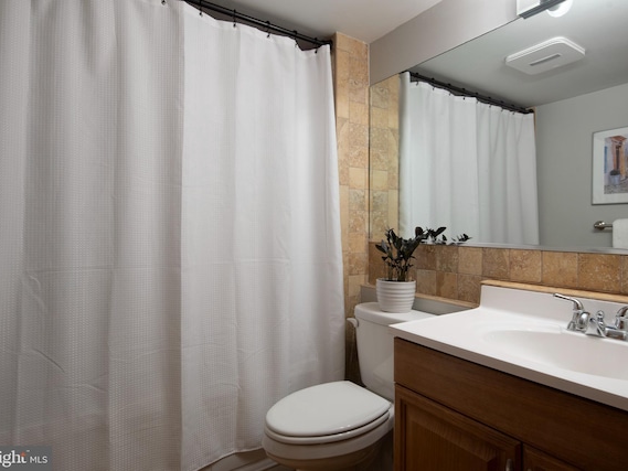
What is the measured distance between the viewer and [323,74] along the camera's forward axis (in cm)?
183

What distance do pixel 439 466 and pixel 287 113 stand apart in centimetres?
150

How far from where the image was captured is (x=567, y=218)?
1.23m

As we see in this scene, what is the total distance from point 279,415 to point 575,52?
1.63 meters

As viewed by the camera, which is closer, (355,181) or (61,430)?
(61,430)

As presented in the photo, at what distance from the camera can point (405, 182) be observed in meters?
1.88

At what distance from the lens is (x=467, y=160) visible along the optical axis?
5.28ft

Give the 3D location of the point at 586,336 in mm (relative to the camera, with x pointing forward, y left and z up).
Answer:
(994, -761, -283)

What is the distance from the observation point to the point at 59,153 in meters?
1.28

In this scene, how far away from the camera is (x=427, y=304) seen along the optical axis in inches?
63.4

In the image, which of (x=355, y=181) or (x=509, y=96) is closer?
(x=509, y=96)

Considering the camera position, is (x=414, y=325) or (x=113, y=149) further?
(x=113, y=149)

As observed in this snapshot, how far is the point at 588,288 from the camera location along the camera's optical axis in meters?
1.16

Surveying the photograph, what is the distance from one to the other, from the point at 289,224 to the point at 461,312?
2.75ft

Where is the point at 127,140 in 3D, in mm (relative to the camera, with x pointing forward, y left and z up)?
(1372, 679, 347)

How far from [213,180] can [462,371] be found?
117 cm

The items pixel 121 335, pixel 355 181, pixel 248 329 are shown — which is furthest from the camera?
pixel 355 181

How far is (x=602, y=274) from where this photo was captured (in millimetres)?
1132

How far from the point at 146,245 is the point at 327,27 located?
1.36m

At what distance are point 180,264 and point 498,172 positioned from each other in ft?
4.34

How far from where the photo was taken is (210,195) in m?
1.54

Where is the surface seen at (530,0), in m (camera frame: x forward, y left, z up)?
(1.29, -0.78, 0.85)

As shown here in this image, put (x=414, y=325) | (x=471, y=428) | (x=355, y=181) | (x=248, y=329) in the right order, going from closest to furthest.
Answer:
(x=471, y=428) < (x=414, y=325) < (x=248, y=329) < (x=355, y=181)
